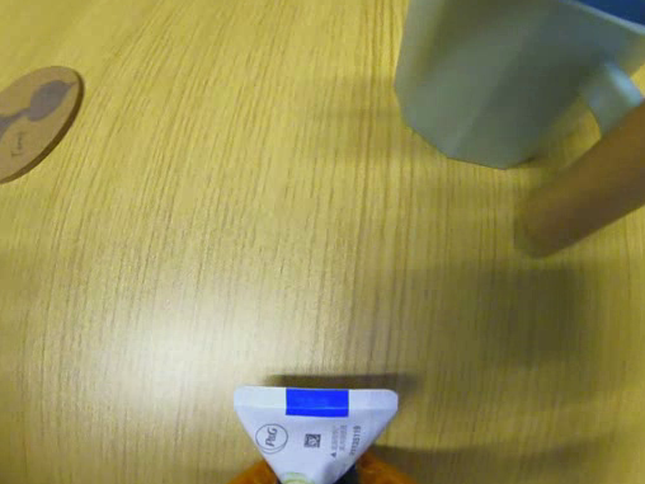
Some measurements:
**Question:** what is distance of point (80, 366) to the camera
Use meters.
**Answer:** It's roughly 0.137 m from the lens.

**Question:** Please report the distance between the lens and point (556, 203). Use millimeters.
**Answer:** It's 111 mm away.

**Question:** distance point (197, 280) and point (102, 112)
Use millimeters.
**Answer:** Roughly 113 mm.

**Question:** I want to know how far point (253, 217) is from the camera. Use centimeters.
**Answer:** Looks like 15.2 cm.

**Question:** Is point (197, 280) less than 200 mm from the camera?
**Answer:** yes

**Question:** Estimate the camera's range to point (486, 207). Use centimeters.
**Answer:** Point (486, 207) sits about 15.0 cm away.

